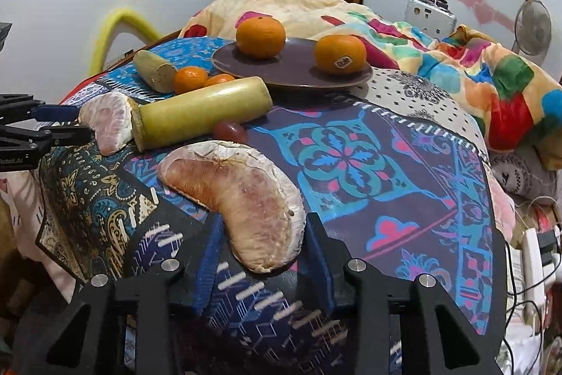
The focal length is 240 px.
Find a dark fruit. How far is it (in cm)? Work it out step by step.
Pixel: (229, 132)
Edge pixels: (213, 129), (247, 134)
Span in pixels = sqrt((247 - 213)^2 + (134 - 129)^2) = 34 px
True span: about 2.5 cm
Depth = focal length * true span / span in pixels = 240 * 2.5 / 34 = 17.6 cm
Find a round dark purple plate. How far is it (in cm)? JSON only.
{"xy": [292, 68], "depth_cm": 28.1}
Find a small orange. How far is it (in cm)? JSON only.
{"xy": [260, 36], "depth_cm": 27.1}
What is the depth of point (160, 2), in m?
1.167
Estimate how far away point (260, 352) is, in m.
0.093
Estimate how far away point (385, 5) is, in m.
1.469
